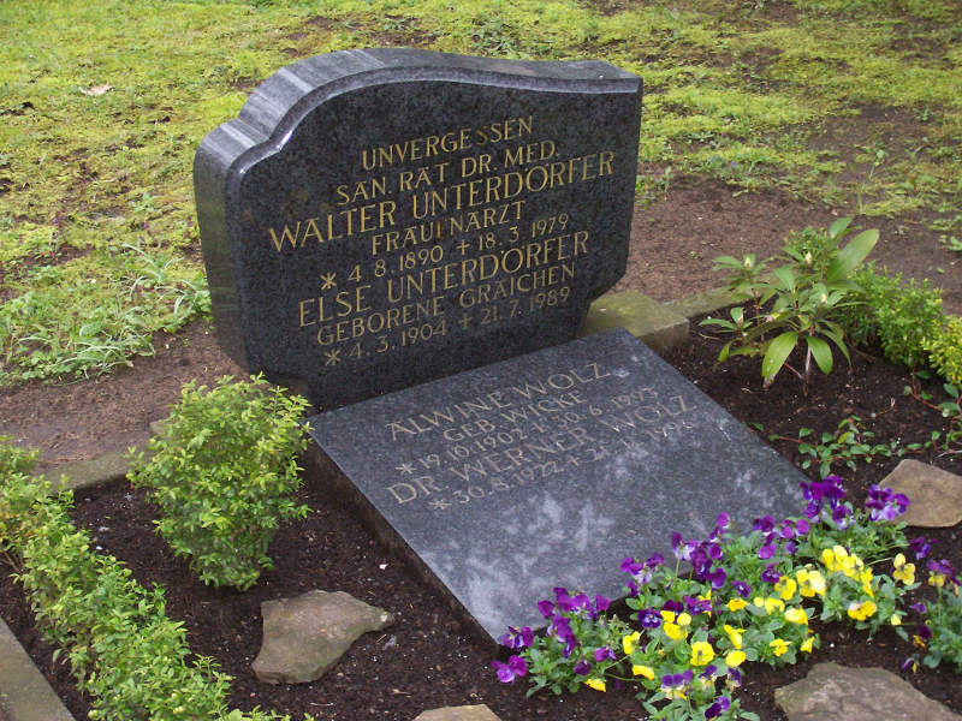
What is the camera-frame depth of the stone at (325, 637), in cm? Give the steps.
Opposite edges: (262, 626), (394, 621)
True size across the line of sight ≈ 19.7 cm
Size in the image = √((394 - 262)² + (626 - 621)²) = 132 px
Focal length ≈ 1800 px
Distance from the camera = focal length × true size / size in the image = 1800 × 19.7 / 132 = 268.6 cm
